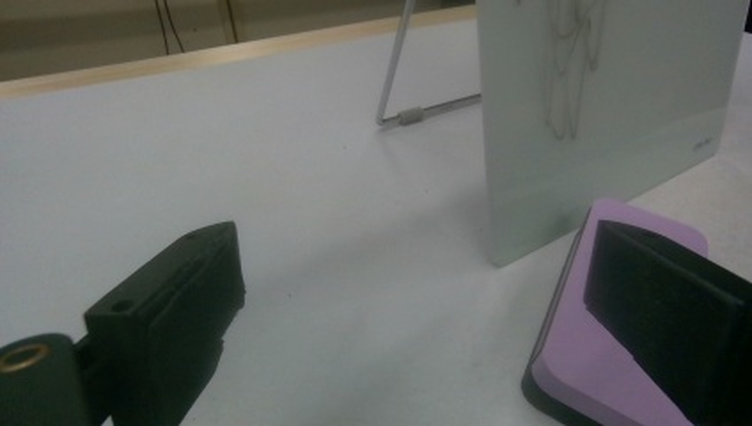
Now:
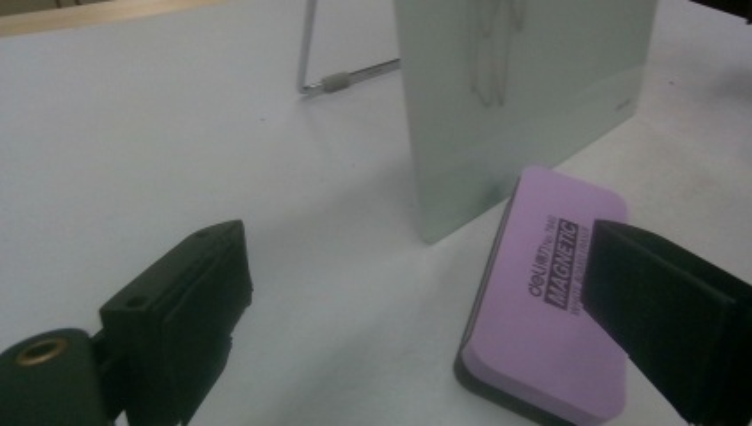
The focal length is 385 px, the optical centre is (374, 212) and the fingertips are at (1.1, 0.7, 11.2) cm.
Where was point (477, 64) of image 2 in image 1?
[552, 100]
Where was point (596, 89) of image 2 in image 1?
[673, 128]
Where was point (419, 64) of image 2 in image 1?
[497, 98]
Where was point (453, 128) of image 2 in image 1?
[527, 157]
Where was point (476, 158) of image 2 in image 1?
[548, 187]
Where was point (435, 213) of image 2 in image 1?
[505, 238]
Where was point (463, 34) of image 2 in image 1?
[540, 72]
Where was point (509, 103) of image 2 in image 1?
[582, 138]
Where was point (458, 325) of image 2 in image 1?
[526, 345]
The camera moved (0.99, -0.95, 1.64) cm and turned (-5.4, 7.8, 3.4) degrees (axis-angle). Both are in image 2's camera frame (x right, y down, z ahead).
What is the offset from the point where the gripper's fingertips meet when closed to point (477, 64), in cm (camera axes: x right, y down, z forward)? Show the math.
In image 1: (552, 100)
Lens distortion: small
With the camera's turn undone = (552, 100) rotated by (5.4, -7.8, -3.4) degrees = (489, 57)
Shift in x = 489 - 477 = 12 px
Pixels from centre = 489 - 374 = 115 px
Depth = (focal length * move right - pixels from centre * move ahead) / shift = (385 * 0.99 - 115 * 1.64) / 12 = (381.15 - 188.6) / 12 = 192.55 / 12 = 16.0 cm
Right of the camera = (x - centre x) * depth / focal length = (477 - 374) * 16.0 / 385 = 4.3 cm
Down from the camera = (y - centre y) * depth / focal length = (64 - 212) * 16.0 / 385 = -6.2 cm
Offset = (right, down, depth) - fingertips = (4.3, -6.2, 16.0) - (1.1, 0.7, 11.2) = (3.2, -6.9, 4.8) cm
If I closed now, would that point be between the fingertips? no
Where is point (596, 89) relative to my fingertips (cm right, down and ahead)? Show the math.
In image 1: (673, 128)
Lens distortion: small
With the camera's turn undone = (673, 128) rotated by (5.4, -7.8, -3.4) degrees = (597, 83)
Shift in y = 83 - 89 = -6 px, too small to triangulate
Depth by eye: about 23.3 cm
Right of the camera: about 13.6 cm
Down from the camera: about -7.5 cm
Offset = (right, down, depth) - fingertips = (13.6, -7.5, 23.3) - (1.1, 0.7, 11.2) = (12.5, -8.2, 12.1) cm
If I closed now, would that point be between the fingertips? no
